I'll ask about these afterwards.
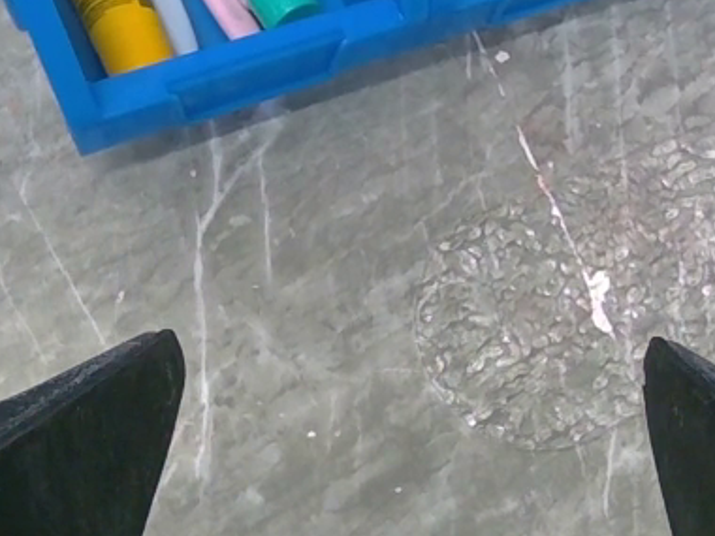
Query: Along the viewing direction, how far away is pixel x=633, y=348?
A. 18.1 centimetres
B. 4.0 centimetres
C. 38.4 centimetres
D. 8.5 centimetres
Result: C.
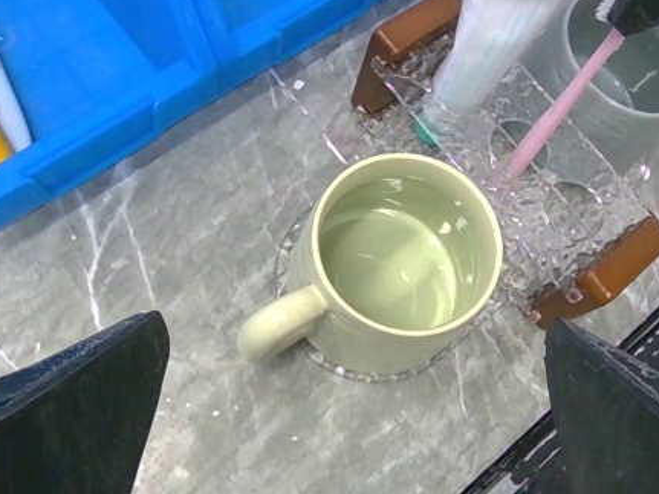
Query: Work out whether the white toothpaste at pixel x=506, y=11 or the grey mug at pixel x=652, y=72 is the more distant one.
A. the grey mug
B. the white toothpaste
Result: A.
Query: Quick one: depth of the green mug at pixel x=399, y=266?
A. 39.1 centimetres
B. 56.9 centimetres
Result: A.
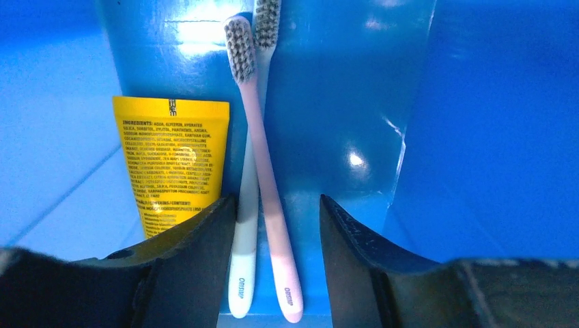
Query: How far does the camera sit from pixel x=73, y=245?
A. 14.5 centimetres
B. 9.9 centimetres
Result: B.
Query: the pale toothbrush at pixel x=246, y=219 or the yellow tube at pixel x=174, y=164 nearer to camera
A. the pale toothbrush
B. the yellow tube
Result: B.
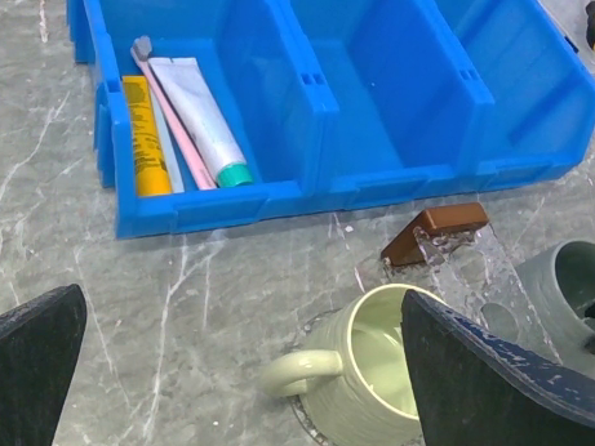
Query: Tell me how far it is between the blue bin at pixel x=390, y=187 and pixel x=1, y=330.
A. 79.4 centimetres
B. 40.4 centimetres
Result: B.
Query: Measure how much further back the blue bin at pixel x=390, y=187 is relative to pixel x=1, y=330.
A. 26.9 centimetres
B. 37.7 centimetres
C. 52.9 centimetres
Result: B.
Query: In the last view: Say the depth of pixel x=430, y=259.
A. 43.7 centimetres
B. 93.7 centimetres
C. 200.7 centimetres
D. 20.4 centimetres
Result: A.
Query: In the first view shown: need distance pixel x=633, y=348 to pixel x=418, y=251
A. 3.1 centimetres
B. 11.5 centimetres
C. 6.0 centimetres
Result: B.
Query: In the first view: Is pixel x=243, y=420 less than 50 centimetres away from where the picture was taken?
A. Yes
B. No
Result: A.
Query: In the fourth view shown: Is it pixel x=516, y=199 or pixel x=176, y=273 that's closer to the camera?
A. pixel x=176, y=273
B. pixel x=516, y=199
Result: A.
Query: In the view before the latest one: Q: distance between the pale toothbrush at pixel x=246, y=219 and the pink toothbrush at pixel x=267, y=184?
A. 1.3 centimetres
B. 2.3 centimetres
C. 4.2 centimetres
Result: B.
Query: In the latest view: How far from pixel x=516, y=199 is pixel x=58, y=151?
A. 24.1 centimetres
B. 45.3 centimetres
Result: B.
